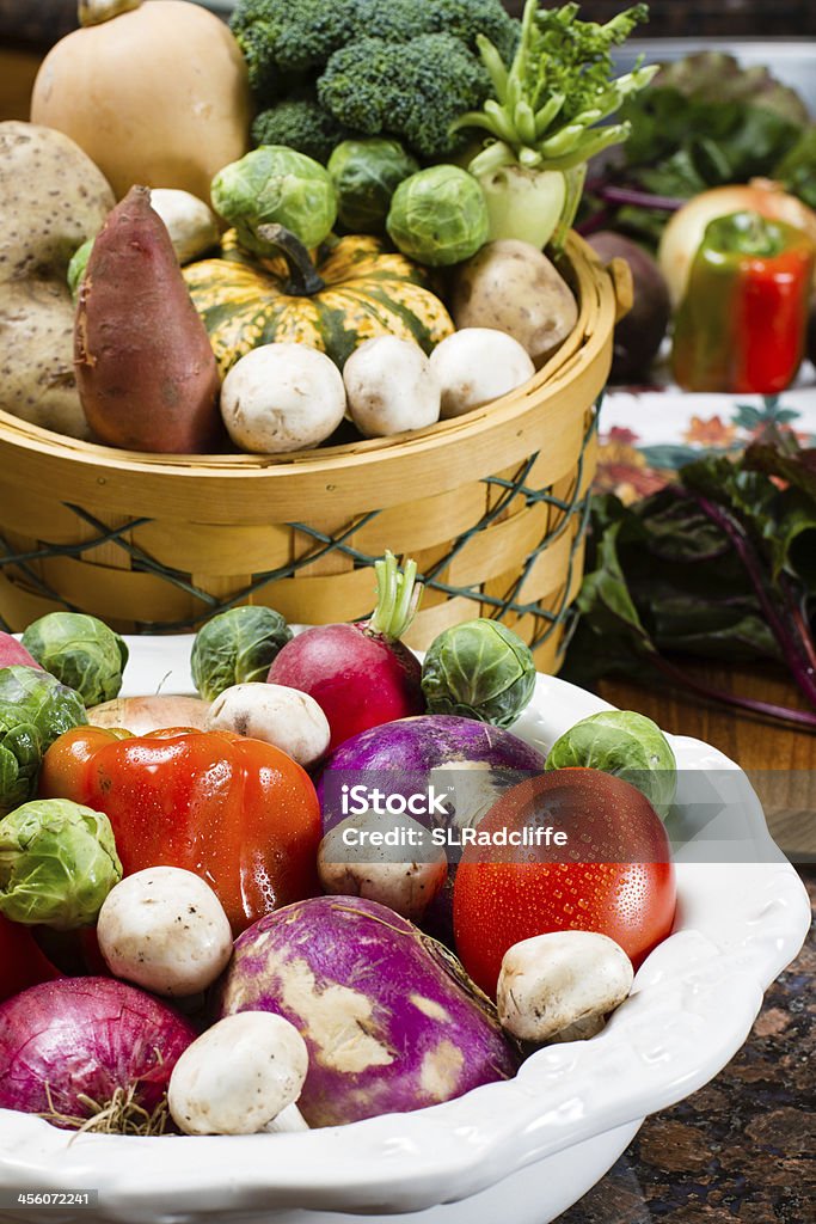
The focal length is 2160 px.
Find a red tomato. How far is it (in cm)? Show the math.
Location: (569, 874)
Edge pixels: (454, 918), (662, 830)
Apparent size = √((662 − 454)² + (918 − 830)²) = 226 px
Actual size ≈ 6.6 cm
Depth = focal length × actual size / apparent size = 2160 × 6.6 / 226 = 63.1 cm
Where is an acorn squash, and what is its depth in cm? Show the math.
Location: (312, 297)
Edge pixels: (190, 294), (442, 304)
Apparent size = √((442 − 190)² + (304 − 294)²) = 252 px
Actual size ≈ 11.1 cm
Depth = focal length × actual size / apparent size = 2160 × 11.1 / 252 = 95.1 cm
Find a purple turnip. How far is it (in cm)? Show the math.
Location: (368, 1008)
Edge pixels: (244, 934), (505, 1078)
Apparent size = √((505 − 244)² + (1078 − 934)²) = 298 px
Actual size ≈ 8.3 cm
Depth = focal length × actual size / apparent size = 2160 × 8.3 / 298 = 60.2 cm
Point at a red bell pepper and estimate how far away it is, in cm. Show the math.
Location: (200, 811)
Edge pixels: (50, 747), (314, 860)
Apparent size = √((314 − 50)² + (860 − 747)²) = 287 px
Actual size ≈ 8.5 cm
Depth = focal length × actual size / apparent size = 2160 × 8.5 / 287 = 64.0 cm
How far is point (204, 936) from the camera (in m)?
0.607
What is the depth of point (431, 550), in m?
0.875
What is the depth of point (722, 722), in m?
1.011
